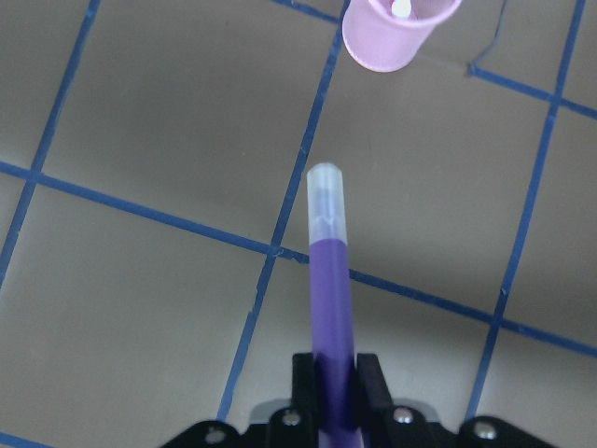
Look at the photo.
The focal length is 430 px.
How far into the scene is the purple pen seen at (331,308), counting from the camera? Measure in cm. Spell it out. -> Sixteen centimetres
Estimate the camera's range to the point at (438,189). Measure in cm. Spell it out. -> Forty-four centimetres
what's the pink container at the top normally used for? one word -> Holding
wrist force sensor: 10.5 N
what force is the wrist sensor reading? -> 10.5 N
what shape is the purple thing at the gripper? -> It's long and thin, like a stick, with a rounded tip.
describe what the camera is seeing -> A gripper at the bottom edge is at a long purple item with a pale tip, above a grey surface marked with a grid of blue lines, with a pink cup-like object near the top.
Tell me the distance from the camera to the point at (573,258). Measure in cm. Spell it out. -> Forty-five centimetres
